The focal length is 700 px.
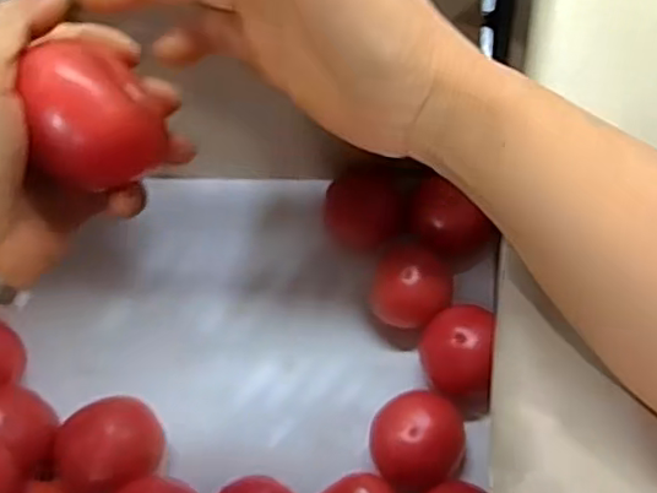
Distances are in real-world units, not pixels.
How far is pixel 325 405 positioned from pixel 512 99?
0.356 meters

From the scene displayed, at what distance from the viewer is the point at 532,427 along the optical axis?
0.766 ft

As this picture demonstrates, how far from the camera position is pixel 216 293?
0.583 m

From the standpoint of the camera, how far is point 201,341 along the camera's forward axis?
0.562 metres

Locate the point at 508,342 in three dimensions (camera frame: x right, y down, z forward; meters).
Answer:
(0.067, 0.036, 0.252)

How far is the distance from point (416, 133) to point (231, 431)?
0.357 metres

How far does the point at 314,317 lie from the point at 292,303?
0.021 metres

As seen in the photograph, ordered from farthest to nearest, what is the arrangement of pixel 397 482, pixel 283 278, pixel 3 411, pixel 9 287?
1. pixel 283 278
2. pixel 3 411
3. pixel 397 482
4. pixel 9 287

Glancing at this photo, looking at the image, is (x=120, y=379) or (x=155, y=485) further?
(x=120, y=379)

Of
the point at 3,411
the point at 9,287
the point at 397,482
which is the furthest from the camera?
the point at 3,411

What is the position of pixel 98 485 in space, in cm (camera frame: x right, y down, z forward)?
(-14.3, 15.4, 49.3)

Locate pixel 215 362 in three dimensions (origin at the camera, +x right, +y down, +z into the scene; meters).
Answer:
(-0.080, 0.087, 0.552)

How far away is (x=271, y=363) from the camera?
548mm

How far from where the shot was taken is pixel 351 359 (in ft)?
1.771

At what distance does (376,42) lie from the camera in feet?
0.691

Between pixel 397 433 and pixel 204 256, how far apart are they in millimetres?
227

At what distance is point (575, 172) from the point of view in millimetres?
215

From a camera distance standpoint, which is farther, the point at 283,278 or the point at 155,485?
the point at 283,278

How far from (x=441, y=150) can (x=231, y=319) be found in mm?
363

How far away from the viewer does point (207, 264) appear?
595mm

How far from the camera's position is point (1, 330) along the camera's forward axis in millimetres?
554

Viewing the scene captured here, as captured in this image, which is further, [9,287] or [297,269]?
[297,269]

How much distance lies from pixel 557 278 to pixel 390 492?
10.61 inches
